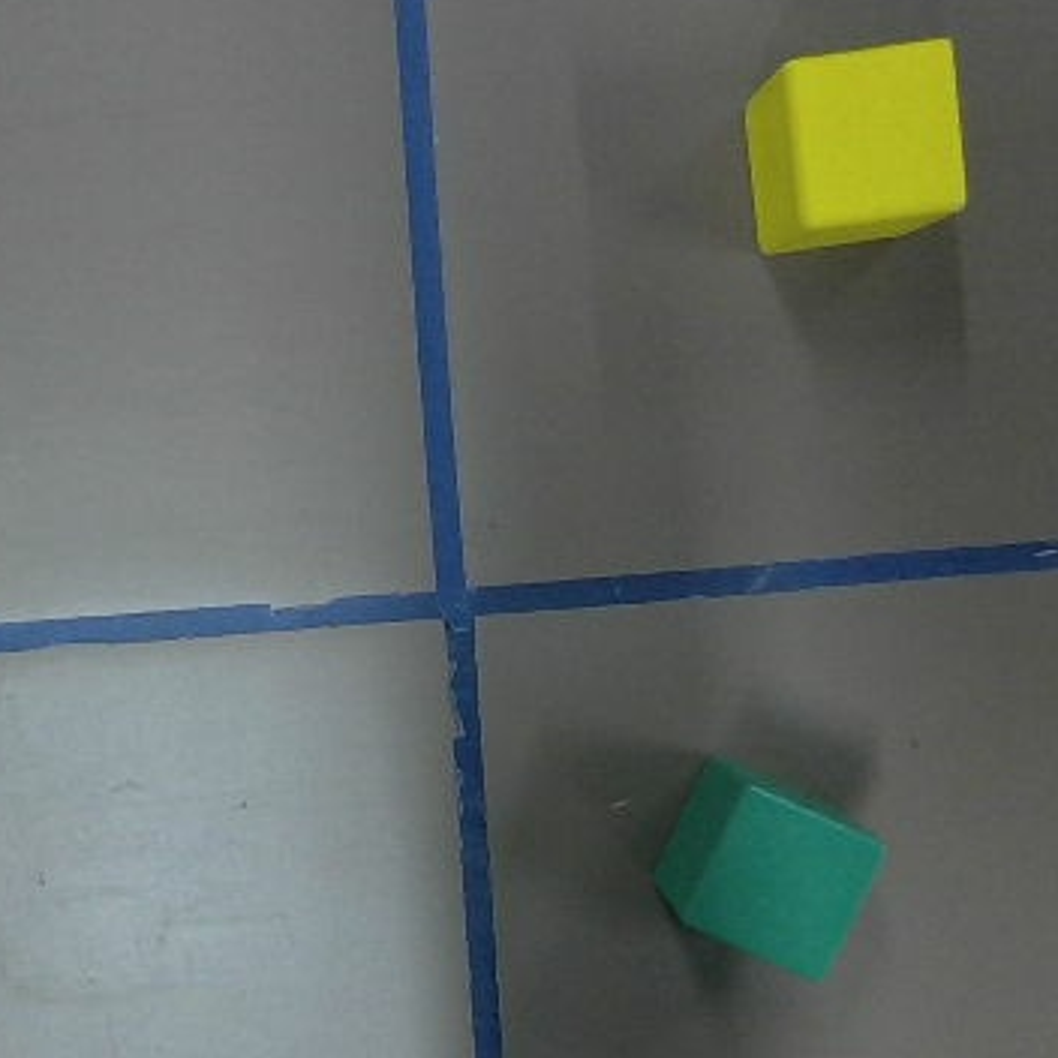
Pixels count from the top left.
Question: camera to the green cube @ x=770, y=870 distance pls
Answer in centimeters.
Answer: 43.5 cm.

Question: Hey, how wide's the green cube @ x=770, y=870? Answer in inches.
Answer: 2.6 in.

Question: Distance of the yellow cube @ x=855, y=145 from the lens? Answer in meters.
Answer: 0.413 m.

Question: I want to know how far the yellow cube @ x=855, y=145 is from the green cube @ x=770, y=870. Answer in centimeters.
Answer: 22.1 cm.

